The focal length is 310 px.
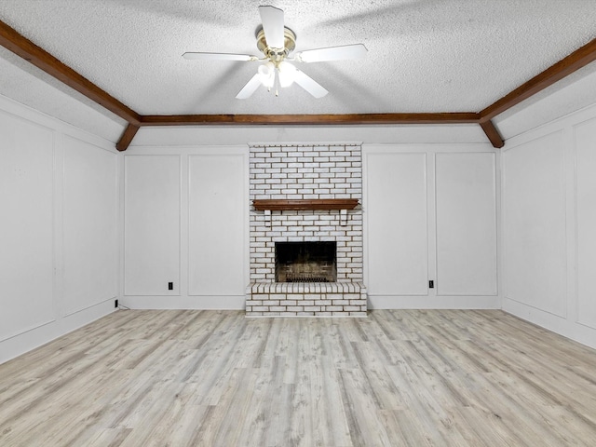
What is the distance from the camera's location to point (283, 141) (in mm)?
4336

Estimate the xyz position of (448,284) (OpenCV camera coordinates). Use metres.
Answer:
(2.06, 0.83, 4.30)

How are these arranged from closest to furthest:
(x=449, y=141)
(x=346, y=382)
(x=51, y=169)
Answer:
1. (x=346, y=382)
2. (x=51, y=169)
3. (x=449, y=141)

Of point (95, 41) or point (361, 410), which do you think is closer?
point (361, 410)

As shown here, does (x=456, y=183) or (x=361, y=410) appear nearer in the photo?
(x=361, y=410)

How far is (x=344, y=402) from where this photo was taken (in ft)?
6.53

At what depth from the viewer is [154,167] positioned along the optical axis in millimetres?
4387

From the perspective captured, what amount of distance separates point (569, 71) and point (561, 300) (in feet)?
7.36

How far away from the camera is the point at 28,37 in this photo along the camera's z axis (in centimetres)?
219

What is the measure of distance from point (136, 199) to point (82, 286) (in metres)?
1.31

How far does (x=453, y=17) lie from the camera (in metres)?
2.04

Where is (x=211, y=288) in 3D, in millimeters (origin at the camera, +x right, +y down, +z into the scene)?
(-1195, 898, 4363)

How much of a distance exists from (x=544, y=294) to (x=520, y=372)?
1.60 m

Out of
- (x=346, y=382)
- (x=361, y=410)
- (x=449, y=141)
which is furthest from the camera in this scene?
(x=449, y=141)

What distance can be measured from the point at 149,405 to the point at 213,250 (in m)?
2.54

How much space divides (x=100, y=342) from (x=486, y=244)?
4756 millimetres

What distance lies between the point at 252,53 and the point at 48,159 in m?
2.37

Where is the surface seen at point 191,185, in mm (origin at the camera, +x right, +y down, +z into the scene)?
(-1488, -526, 4391)

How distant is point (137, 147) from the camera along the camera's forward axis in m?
4.38

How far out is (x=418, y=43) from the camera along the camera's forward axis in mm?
2330

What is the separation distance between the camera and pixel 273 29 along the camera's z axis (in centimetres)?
179

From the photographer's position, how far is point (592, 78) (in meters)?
2.67
